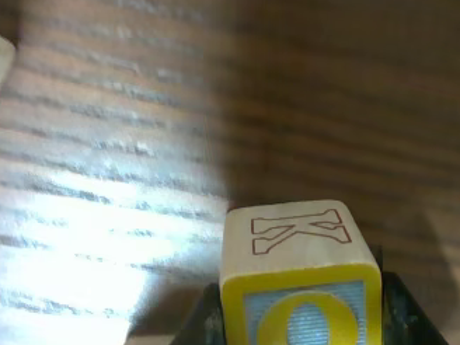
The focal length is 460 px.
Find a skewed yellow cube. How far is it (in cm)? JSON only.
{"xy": [300, 272], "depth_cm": 8.3}
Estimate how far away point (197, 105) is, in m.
0.102
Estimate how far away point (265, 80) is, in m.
0.102
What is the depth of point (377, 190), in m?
0.112
